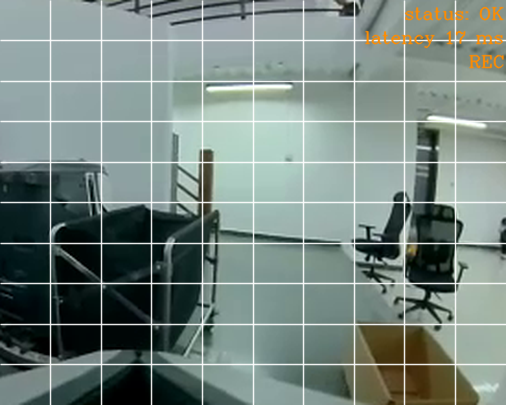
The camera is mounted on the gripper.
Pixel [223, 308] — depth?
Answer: 2.05 m or so.
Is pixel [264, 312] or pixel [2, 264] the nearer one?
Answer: Pixel [2, 264] is closer.
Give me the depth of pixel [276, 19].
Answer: Roughly 3.07 m from the viewpoint.
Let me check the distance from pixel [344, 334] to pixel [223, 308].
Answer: Looks like 0.88 m.
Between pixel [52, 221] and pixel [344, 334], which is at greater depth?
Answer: Pixel [344, 334] is further away.
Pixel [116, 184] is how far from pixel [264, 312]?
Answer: The distance is about 1.43 m.
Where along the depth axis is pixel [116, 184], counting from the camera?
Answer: Close to 1.66 m.
